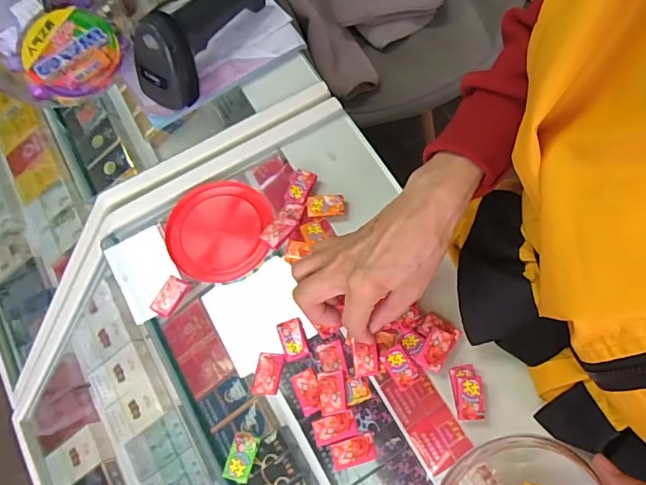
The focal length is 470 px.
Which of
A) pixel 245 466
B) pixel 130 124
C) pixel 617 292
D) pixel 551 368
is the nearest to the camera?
pixel 617 292

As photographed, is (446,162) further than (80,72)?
No

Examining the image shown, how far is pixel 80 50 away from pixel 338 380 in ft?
1.281

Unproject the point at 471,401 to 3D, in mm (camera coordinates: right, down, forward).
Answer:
(124, 132, 368)

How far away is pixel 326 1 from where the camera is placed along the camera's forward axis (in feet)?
3.346

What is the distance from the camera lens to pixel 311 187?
1.564 ft

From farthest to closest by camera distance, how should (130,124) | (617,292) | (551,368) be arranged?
(130,124)
(551,368)
(617,292)

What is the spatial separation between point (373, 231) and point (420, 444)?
285 millimetres

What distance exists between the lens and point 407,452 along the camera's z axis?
20.22 inches

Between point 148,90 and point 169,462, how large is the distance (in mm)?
456

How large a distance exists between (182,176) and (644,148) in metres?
0.431

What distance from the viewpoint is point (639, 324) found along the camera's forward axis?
17.8cm

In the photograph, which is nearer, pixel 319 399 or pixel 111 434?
pixel 319 399

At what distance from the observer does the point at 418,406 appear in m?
0.503

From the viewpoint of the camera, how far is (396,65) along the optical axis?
1.048 meters

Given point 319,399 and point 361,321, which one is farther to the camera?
point 319,399

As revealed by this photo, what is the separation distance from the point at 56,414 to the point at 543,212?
1.789 metres

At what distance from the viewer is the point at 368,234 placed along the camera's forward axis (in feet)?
1.131

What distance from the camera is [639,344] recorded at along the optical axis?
181 millimetres

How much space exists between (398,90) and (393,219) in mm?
769

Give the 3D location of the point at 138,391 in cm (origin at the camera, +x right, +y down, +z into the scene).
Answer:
(-23.7, 20.0, 66.6)

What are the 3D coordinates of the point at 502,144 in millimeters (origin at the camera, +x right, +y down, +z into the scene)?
(130, -70, 320)

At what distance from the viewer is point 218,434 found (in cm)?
60.6
